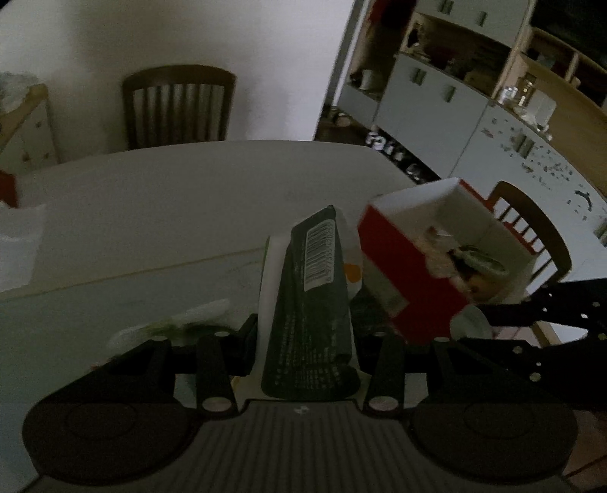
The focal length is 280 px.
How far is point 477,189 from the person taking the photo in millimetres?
1760

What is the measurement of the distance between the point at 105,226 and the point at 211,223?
16.2 centimetres

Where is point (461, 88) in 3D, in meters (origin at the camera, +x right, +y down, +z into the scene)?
(1.199, -1.231, 1.610)

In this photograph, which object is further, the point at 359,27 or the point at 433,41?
the point at 359,27

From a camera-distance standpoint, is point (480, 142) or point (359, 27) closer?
point (480, 142)

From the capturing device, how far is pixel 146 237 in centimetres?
34.1

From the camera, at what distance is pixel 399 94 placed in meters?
2.138

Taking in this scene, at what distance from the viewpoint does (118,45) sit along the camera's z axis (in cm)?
66.0

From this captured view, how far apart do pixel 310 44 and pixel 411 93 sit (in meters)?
1.416

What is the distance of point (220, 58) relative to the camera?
91.4 centimetres

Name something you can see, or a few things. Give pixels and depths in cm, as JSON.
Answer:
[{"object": "box", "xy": [398, 258], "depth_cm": 30.4}, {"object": "dark green packet", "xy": [309, 303], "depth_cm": 11.2}]

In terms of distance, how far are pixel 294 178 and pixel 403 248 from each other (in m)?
0.276

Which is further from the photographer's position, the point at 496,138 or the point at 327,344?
the point at 496,138

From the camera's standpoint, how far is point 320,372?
0.312 ft

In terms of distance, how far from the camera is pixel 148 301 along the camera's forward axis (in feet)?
0.934

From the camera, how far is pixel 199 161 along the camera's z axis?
48.0 cm

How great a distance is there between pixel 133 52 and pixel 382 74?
243.0cm

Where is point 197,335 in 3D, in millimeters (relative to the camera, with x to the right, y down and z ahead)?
(-109, 86, 275)
